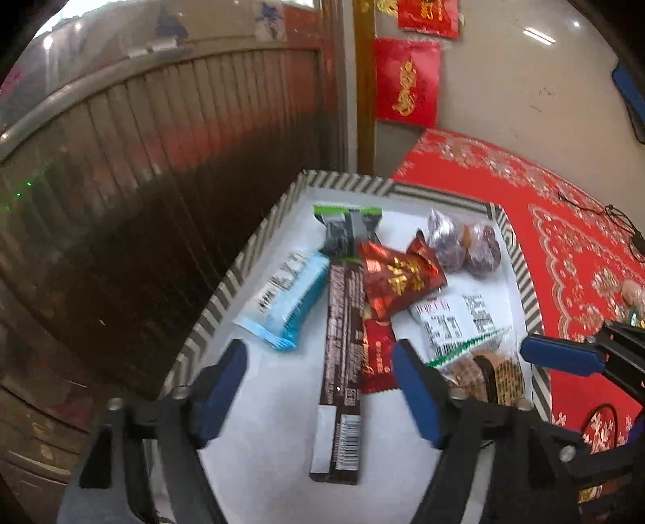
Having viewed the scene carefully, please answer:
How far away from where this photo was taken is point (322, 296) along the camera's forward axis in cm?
18.5

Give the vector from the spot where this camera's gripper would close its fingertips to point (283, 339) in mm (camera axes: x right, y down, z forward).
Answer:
(-22, 4, 21)

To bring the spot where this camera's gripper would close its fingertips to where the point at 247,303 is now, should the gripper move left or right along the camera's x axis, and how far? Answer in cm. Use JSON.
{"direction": "left", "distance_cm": 4.9}

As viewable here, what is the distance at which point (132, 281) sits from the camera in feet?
0.73

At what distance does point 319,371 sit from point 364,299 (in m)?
0.06

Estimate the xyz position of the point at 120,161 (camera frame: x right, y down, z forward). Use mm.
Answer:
(-196, -115, 165)

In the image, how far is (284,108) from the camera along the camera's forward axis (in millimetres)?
354

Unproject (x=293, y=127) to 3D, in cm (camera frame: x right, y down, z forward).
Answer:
(-4.7, -27.9, 39.7)

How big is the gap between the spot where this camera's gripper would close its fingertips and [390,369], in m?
0.05

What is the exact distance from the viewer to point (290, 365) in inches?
5.97

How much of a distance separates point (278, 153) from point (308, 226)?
0.23m

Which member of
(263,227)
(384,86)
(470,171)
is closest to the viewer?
(263,227)

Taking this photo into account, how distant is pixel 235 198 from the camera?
0.34 meters

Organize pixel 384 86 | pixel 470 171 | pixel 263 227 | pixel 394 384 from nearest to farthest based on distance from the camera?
1. pixel 394 384
2. pixel 263 227
3. pixel 470 171
4. pixel 384 86

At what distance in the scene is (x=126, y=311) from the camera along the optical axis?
0.732ft

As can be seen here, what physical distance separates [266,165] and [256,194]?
0.05 metres

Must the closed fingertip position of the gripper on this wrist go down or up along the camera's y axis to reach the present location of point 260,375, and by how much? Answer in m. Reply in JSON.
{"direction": "down", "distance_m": 0.028}

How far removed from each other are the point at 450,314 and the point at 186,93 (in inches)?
13.29

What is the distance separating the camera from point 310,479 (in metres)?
0.10

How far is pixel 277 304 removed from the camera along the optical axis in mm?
157

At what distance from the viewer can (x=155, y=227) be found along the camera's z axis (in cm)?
23.5

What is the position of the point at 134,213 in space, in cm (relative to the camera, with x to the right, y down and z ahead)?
(-19.7, -6.8, 20.4)

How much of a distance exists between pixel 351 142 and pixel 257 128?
0.36m

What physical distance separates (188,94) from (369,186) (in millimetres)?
236

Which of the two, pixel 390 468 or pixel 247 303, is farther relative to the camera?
pixel 247 303

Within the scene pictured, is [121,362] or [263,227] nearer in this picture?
[263,227]

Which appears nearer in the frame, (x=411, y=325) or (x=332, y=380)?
(x=332, y=380)
